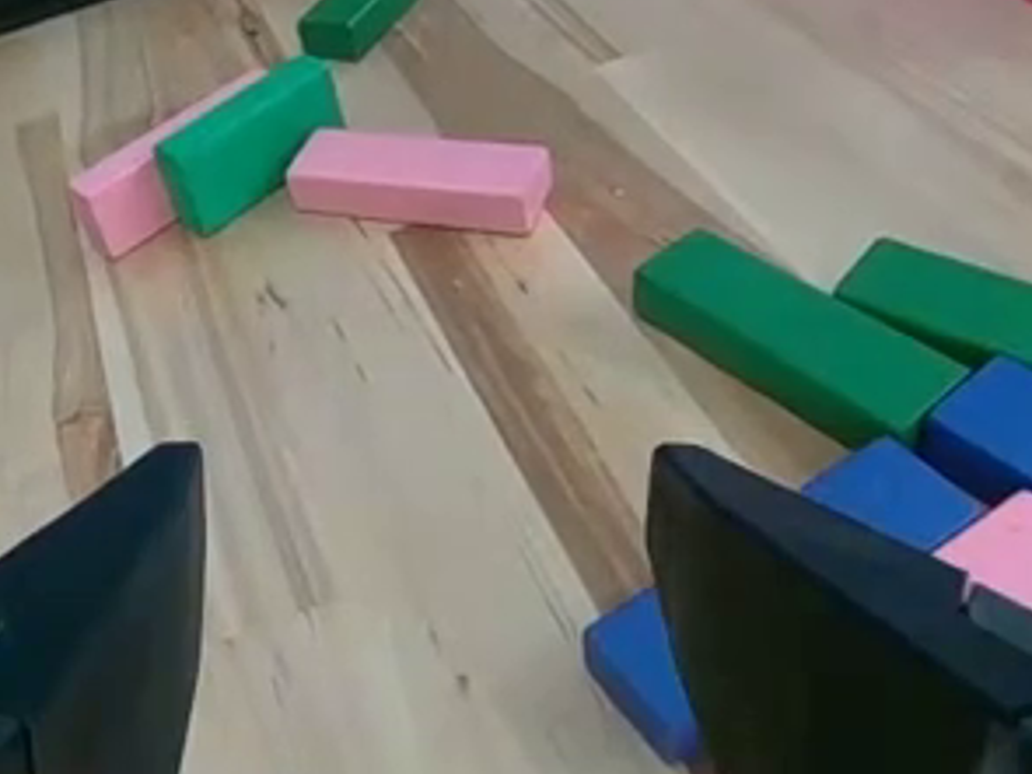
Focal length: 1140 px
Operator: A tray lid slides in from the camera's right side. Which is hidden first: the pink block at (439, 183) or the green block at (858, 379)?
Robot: The green block.
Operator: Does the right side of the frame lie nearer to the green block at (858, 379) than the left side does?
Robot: Yes.
